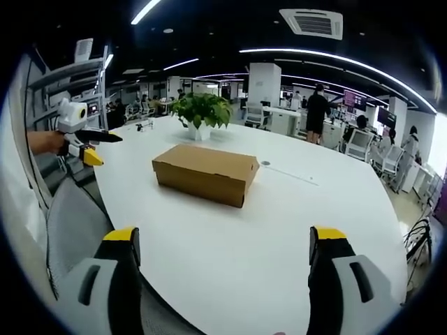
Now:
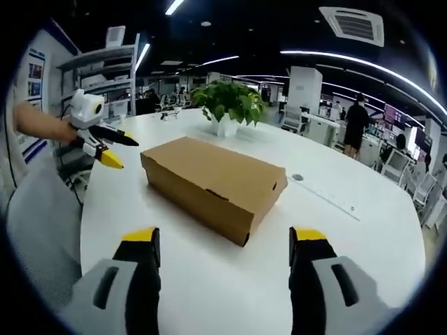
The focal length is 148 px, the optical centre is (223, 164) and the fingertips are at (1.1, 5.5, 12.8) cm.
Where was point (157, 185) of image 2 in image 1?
[166, 182]
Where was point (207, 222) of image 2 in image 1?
[212, 198]
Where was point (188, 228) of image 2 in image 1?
[199, 204]
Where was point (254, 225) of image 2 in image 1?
[245, 190]
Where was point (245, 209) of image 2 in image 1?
[240, 180]
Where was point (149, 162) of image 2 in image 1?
[161, 166]
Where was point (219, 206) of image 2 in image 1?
[221, 183]
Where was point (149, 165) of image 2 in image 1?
[161, 168]
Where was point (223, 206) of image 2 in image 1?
[224, 183]
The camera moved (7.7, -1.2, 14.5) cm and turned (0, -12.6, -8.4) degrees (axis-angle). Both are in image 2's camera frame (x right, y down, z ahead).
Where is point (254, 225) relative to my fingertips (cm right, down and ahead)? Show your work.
Same point in image 1: (245, 190)
Lens distortion: too large to triangulate
Depth ~ 20.3 cm
Right of the camera ~ 4.6 cm
Down from the camera ~ 9.1 cm
Offset = (right, down, depth) - fingertips = (4.6, 9.1, 20.3) - (1.1, 5.5, 12.8) = (3.5, 3.6, 7.5) cm
Would the fingertips close on that exact spot? no
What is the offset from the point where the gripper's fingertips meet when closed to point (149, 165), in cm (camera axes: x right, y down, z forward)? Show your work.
Same point in image 1: (161, 168)
Lens distortion: small
With the camera's turn undone = (161, 168) rotated by (0, 12.6, 8.4) degrees = (197, 162)
Parallax in x = 197 - 149 = 48 px
Pixels from centre = 197 - 223 = -26 px
Depth = (focal length * move right - pixels from centre * move ahead) / parallax = (148 * 7.7 - (-26) * 14.5) / 48 = (1139.6 - (-377)) / 48 = 1516.6 / 48 = 31.6 cm
Right of the camera ~ -17.4 cm
Down from the camera ~ 0.0 cm
Offset = (right, down, depth) - fingertips = (-17.4, 0.0, 31.6) - (1.1, 5.5, 12.8) = (-18.5, -5.5, 18.8) cm
Would the fingertips close on that exact spot? no
